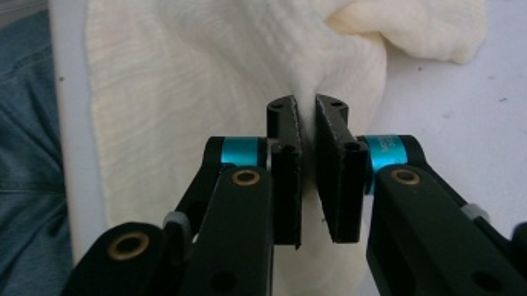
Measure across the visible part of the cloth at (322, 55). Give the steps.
True size ≈ 23.5 cm
Endpoints: (92, 88), (484, 33)
Size in pixels = √((484 − 92)² + (88 − 33)²) = 396 px
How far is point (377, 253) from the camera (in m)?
0.071
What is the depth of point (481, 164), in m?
0.156
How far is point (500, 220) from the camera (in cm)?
14.3
